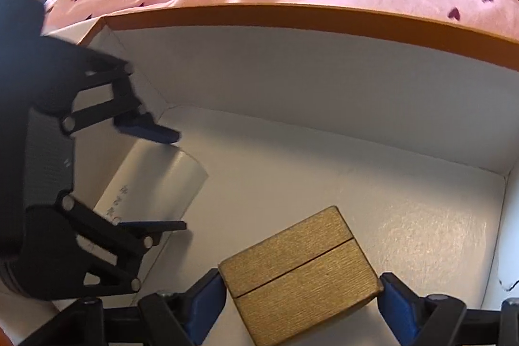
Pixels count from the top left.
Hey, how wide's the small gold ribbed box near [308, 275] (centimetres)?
~5.2 cm
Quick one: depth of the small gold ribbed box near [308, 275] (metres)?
~0.131 m
